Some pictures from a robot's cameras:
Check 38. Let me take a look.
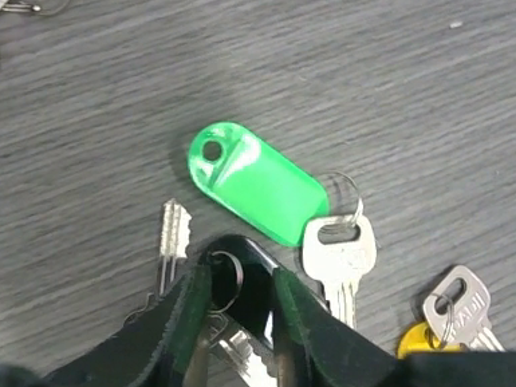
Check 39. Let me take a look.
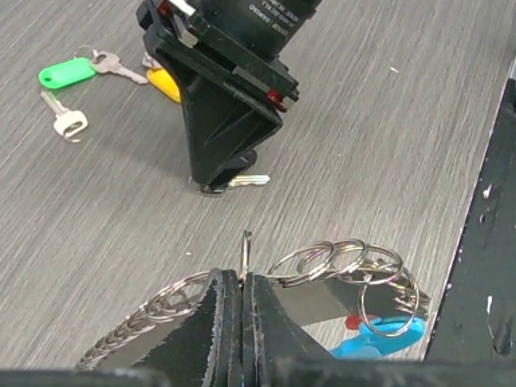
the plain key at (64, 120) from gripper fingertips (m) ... 0.311
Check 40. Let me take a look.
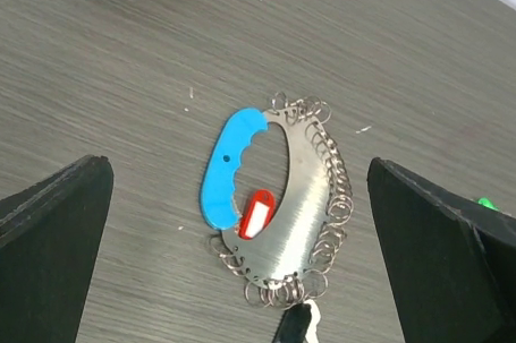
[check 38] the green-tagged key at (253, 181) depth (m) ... 0.152
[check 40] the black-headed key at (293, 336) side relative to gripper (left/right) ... right
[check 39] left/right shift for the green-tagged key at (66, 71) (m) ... 0.145 left
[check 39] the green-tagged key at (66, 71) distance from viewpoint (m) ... 0.427
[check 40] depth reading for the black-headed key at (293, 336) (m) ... 0.345
